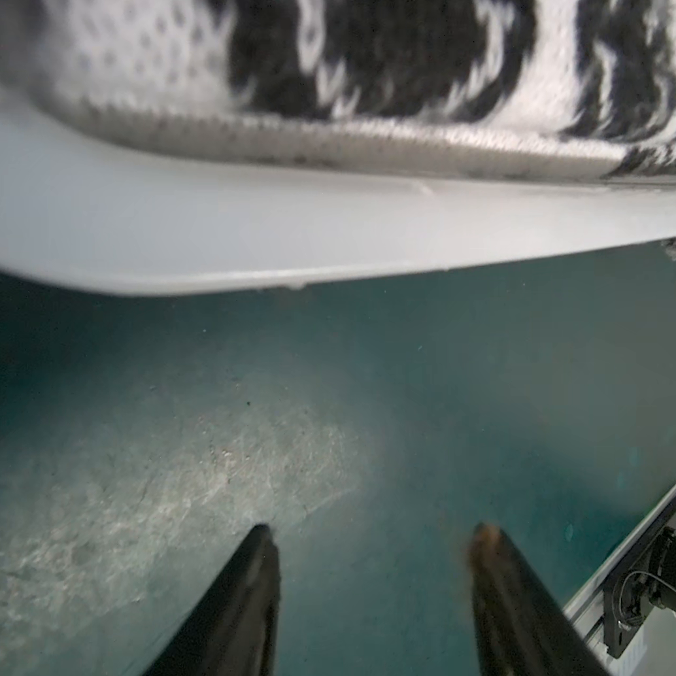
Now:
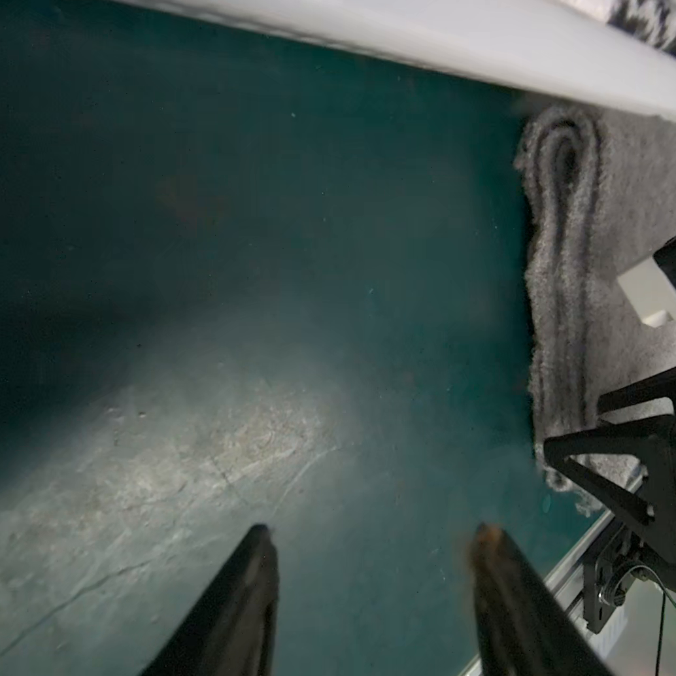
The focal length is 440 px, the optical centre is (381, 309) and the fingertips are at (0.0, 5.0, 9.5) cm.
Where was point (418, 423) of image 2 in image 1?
[457, 459]
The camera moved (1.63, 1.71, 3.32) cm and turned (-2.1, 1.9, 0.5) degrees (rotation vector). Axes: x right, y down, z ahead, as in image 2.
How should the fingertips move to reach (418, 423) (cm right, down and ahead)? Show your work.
In image 1: (457, 459)
Lens distortion: small
Without the rotation = (457, 459) rotated by (2.1, -1.9, -0.5) degrees = (442, 440)
Disparity in x = 442 - 418 = 24 px
Pixels from centre = 442 - 381 = 61 px
Depth = (focal length * move right - pixels from centre * move ahead) / disparity = (440 * 1.63 - 61 * 3.32) / 24 = (717.2 - 202.52) / 24 = 514.68 / 24 = 21.4 cm
Right of the camera ≈ 1.8 cm
Down from the camera ≈ 5.2 cm
Offset = (right, down, depth) - fingertips = (1.8, 5.2, 21.4) - (0.0, 5.0, 9.5) = (1.8, 0.2, 11.9) cm
Between the fingers? no
